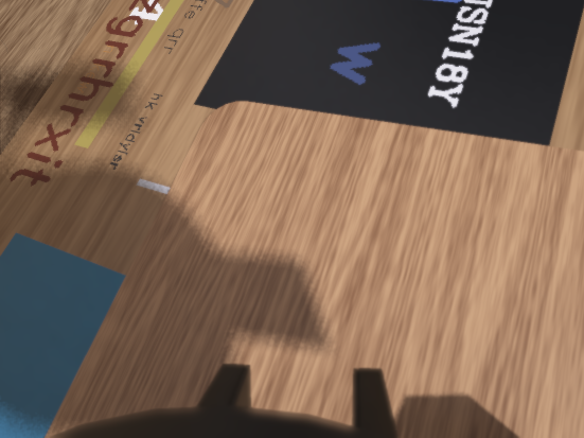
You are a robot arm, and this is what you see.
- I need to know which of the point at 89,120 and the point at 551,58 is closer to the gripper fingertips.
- The point at 551,58 is closer.
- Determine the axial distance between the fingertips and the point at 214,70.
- 5.8 in forward.
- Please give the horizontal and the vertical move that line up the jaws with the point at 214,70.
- Needs 2.2 in to the left and 2.9 in up to point at the point at 214,70.
